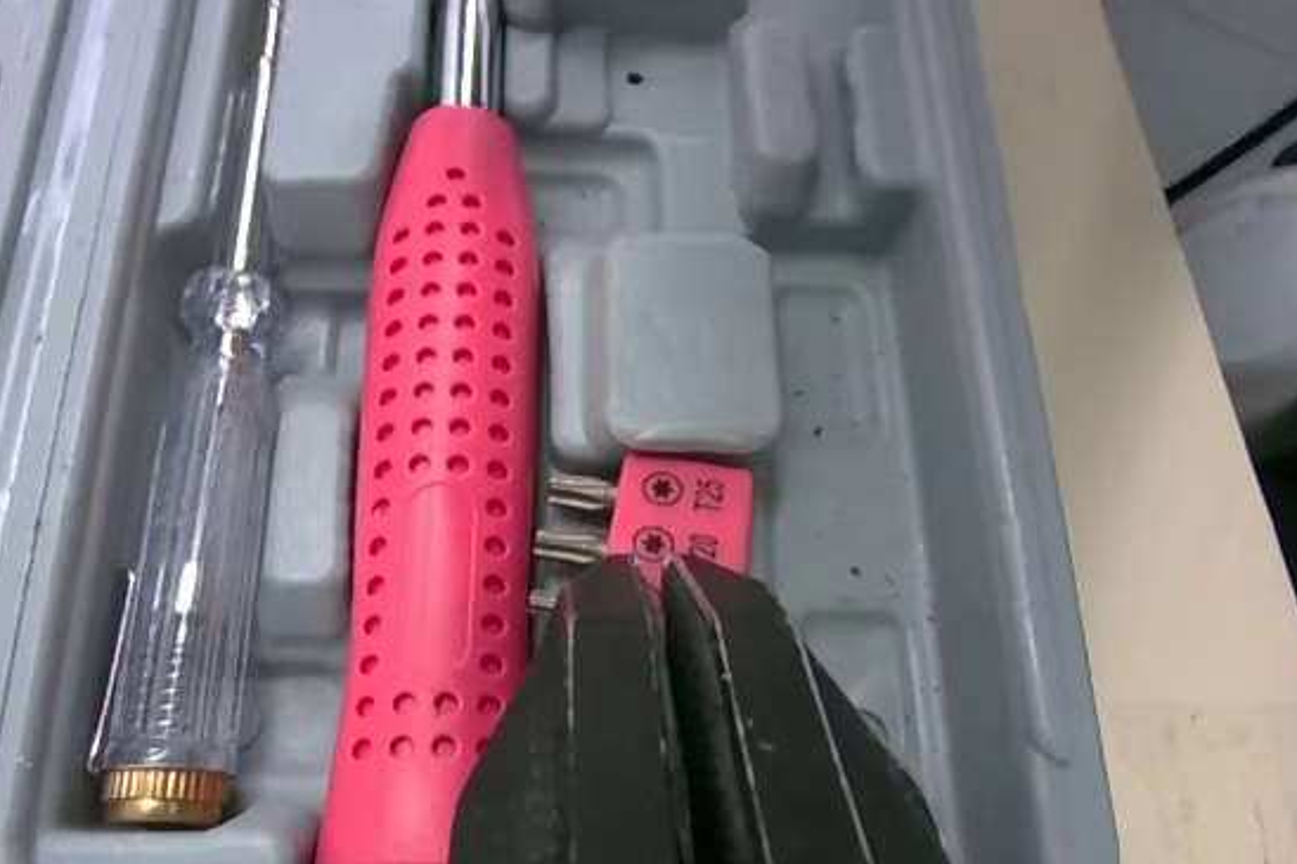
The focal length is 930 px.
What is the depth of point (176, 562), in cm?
10.9
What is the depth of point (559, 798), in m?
0.061
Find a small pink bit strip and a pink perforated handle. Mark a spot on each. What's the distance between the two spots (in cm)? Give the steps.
Small pink bit strip: pixel (680, 505), depth: about 11.5 cm
Pink perforated handle: pixel (448, 472), depth: about 11.1 cm
Offset in the image plane: about 2.8 cm
Depth offset = 11.5 - 11.1 = 0.4 cm
Distance = sqrt(offset in the image plane^2 + depth offset^2) = sqrt(2.8^2 + 0.4^2) = 2.8 cm
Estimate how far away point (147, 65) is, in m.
0.123
